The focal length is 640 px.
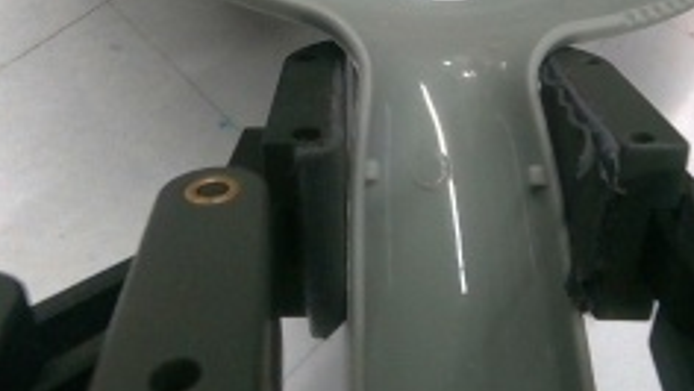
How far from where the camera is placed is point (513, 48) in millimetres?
100

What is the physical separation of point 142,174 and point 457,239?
0.080 metres

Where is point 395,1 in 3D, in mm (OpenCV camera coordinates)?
(10, -38, 123)

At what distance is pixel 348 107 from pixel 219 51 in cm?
6.9

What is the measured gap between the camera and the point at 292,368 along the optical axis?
0.430 feet

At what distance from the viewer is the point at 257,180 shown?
3.13 inches

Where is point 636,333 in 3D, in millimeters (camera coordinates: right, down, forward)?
(65, 31, 141)

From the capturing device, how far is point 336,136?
0.081m

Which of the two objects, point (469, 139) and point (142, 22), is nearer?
point (469, 139)

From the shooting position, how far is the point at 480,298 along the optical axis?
0.084 m

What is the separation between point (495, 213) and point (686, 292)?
2.6cm

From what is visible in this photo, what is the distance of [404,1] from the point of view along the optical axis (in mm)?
123

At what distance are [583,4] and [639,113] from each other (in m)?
0.046

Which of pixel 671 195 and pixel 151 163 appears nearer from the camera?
pixel 671 195

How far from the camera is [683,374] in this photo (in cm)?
7.5

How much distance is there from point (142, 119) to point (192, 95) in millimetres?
12

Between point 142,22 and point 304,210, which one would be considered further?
point 142,22

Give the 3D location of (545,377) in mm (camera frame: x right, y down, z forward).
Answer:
(25, 23, 79)

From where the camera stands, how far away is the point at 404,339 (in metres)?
0.082

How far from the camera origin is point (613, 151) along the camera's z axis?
74 mm

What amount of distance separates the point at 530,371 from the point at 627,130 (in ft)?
0.106
